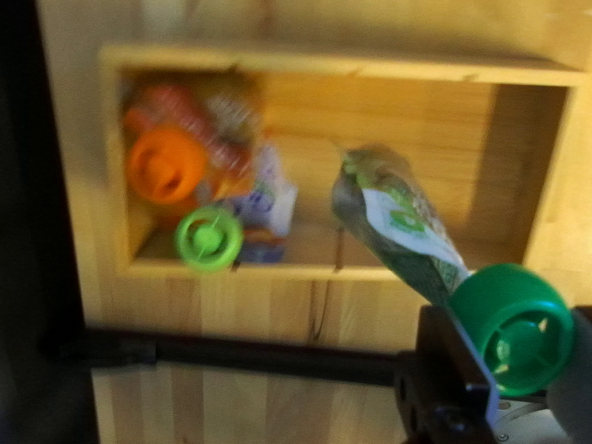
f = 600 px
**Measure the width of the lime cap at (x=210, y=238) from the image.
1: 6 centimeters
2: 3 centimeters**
2

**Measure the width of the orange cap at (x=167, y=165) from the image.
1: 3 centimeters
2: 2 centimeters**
1

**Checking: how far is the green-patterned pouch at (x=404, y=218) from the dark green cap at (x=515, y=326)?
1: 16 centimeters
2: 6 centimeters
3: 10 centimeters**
2

